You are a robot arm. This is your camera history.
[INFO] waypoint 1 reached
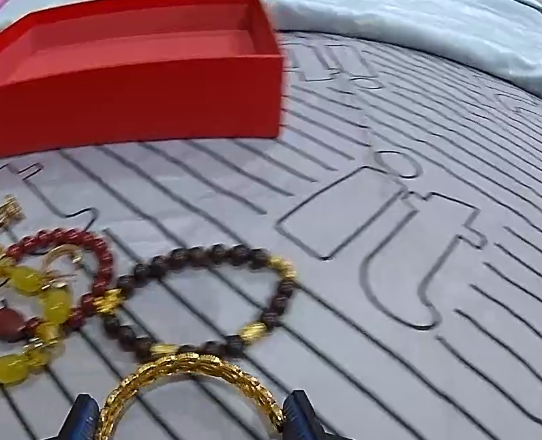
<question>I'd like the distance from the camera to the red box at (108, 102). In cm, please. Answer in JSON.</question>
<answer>{"estimate_cm": 21.1}</answer>
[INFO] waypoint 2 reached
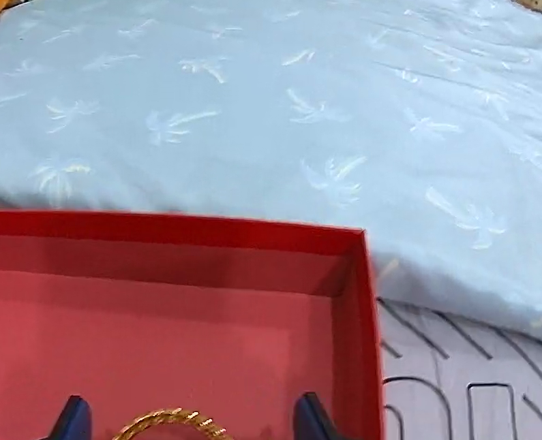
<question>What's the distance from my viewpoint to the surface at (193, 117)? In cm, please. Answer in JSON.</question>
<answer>{"estimate_cm": 26.3}</answer>
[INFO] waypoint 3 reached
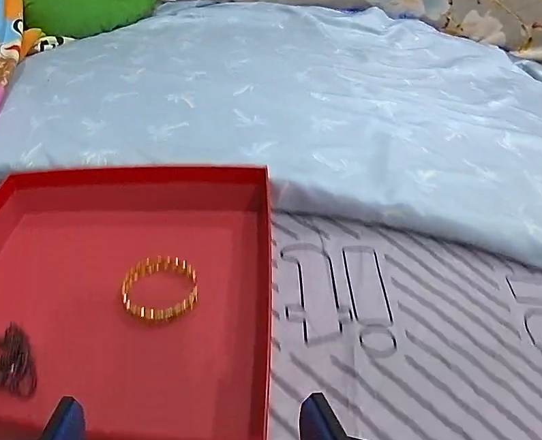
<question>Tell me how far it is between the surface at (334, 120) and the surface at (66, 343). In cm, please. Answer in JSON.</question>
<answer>{"estimate_cm": 35.9}</answer>
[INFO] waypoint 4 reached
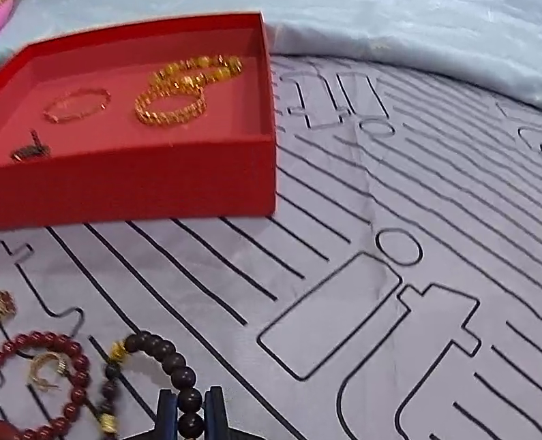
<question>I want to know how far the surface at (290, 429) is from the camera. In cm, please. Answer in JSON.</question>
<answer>{"estimate_cm": 14.7}</answer>
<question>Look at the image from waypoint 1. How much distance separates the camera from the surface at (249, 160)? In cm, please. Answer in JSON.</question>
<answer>{"estimate_cm": 22.2}</answer>
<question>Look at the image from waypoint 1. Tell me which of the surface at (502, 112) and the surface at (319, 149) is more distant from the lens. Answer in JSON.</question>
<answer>{"estimate": "surface at (502, 112)"}</answer>
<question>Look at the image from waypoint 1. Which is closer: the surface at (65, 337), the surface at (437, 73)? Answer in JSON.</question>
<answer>{"estimate": "surface at (65, 337)"}</answer>
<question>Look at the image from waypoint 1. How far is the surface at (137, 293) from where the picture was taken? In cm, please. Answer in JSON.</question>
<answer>{"estimate_cm": 15.5}</answer>
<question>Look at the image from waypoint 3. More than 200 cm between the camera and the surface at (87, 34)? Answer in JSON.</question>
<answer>{"estimate": false}</answer>
